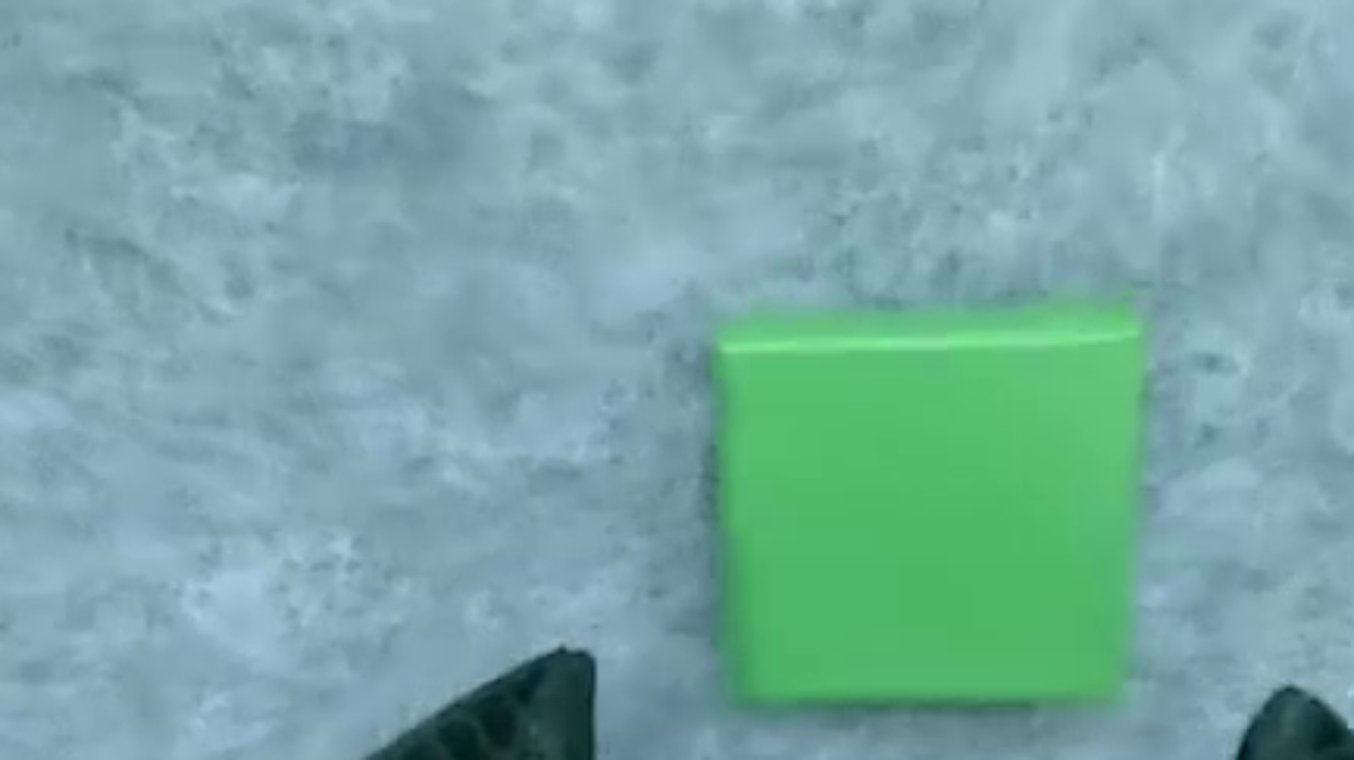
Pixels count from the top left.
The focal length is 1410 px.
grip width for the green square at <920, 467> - 35 mm
